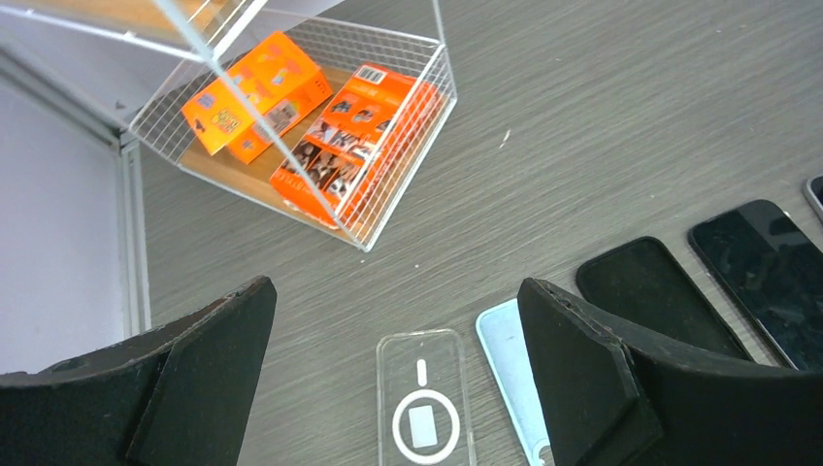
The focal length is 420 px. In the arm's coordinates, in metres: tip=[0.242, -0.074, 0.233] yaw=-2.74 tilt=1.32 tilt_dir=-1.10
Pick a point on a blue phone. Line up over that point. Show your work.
Blue phone: pixel (510, 384)
Spot straight below the gripper: (477, 368)
Offset right in the picture ≈ 0.024 m
Offset up in the picture ≈ -0.015 m
Picture right, in the arm's axes = (cos(yaw), sin(yaw)) = (cos(-2.74), sin(-2.74)) = (-0.920, -0.391)
Picture up, in the arm's axes = (-sin(yaw), cos(yaw)) = (0.391, -0.920)
Move = offset right × picture right + offset up × picture up = 0.024 × (-0.920, -0.391) + (-0.015) × (0.391, -0.920) = (-0.028, 0.004) m
Target = tip + move = (0.242, -0.074) + (-0.028, 0.004) = (0.214, -0.070) m
Distance to move = √((-0.028)² + 0.004²) = 0.028 m
Already lined up (within 0.02 m)? 0.028 ≥ 0.02, so no
